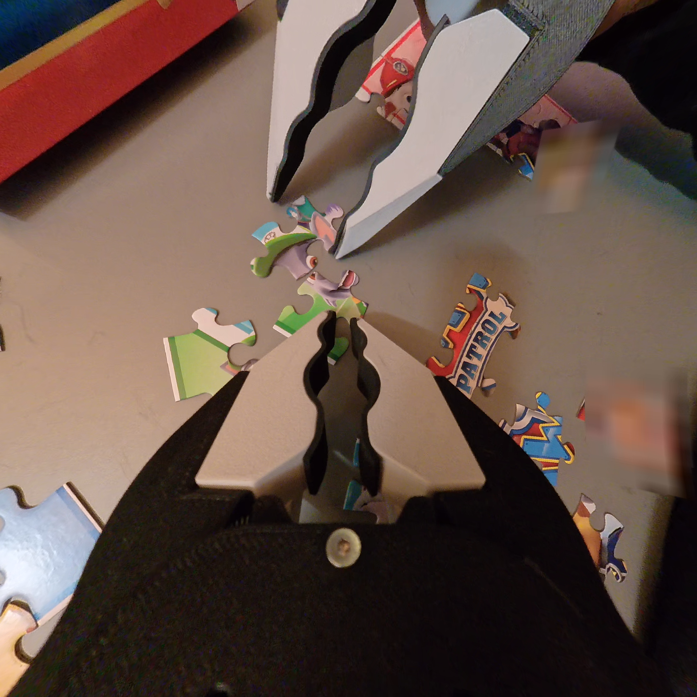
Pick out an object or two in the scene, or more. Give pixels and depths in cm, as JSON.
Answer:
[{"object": "red box", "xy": [94, 75], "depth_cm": 12.4}]

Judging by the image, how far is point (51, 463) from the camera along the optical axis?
0.385 feet

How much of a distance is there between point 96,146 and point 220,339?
11.3 cm

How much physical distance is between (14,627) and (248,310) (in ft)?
0.477

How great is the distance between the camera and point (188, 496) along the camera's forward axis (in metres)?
0.061

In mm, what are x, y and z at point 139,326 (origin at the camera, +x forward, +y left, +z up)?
(133, 95, 10)

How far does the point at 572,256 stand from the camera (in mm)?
199

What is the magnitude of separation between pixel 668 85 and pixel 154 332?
291mm

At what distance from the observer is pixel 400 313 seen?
16.4 centimetres

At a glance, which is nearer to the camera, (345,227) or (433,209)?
(345,227)

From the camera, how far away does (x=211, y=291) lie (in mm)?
143

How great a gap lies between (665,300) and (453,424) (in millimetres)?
246

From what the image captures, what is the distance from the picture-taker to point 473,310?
175 mm

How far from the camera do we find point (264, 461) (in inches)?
2.70

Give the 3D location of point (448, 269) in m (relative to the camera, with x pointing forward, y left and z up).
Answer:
(0.176, -0.061, 0.048)

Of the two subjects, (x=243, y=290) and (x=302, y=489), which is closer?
(x=302, y=489)

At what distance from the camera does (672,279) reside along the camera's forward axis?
0.216 metres

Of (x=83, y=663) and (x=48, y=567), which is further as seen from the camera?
(x=48, y=567)
